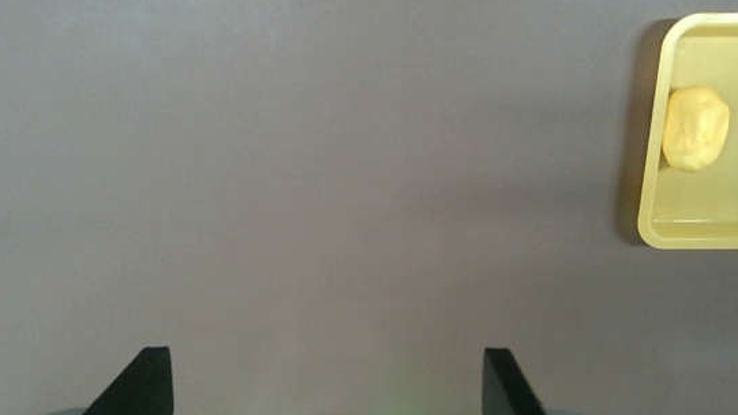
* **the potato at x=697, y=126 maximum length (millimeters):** 91
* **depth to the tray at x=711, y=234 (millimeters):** 616
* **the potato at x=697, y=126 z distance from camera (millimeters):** 564
